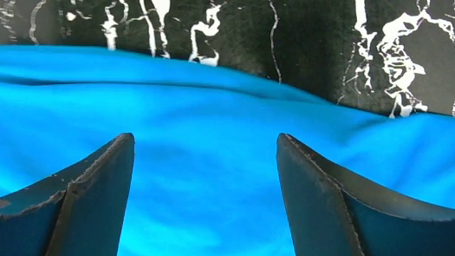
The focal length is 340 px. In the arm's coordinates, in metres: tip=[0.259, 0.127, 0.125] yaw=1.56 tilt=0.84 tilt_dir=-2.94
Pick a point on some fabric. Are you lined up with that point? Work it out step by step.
Fabric: at (16, 112)
Spot straight below the gripper: (239, 116)
Offset right in the picture ≈ -0.195 m
Offset up in the picture ≈ 0.000 m
Picture right, in the arm's axes = (cos(yaw), sin(yaw)) = (cos(1.56), sin(1.56)) = (0.011, 1.000)
Picture up, in the arm's axes = (-sin(yaw), cos(yaw)) = (-1.000, 0.011)
Move = offset right · picture right + offset up · picture up = -0.195 · (0.011, 1.000) + 0.000 · (-1.000, 0.011) = (-0.002, -0.195) m
New position = tip + move = (0.259, 0.127) + (-0.002, -0.195) = (0.257, -0.068) m
Length of the move = √((-0.002)² + (-0.195)²) = 0.195 m
Lined up (within 0.02 m)? 0.195 ≥ 0.02, so no
